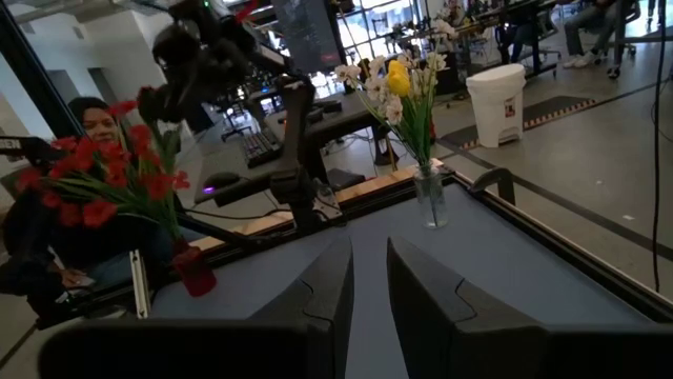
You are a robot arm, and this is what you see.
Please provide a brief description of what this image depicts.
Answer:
A gripper is positioned over a table holding two vases of flowers, with a robotic arm, a person seated at the left and a busy indoor workspace in the background.
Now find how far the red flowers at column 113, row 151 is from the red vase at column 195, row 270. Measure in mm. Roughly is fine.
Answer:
271 mm
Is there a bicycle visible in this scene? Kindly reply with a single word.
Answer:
No
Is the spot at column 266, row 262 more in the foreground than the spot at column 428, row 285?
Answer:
no
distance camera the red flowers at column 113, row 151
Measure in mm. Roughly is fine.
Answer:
576 mm
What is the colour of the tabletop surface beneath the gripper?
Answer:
The tabletop surface is a greyish blue.
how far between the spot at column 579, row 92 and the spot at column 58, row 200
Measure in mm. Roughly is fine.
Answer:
4517 mm
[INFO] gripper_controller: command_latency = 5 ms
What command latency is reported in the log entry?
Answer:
The reported command latency is 5 ms.
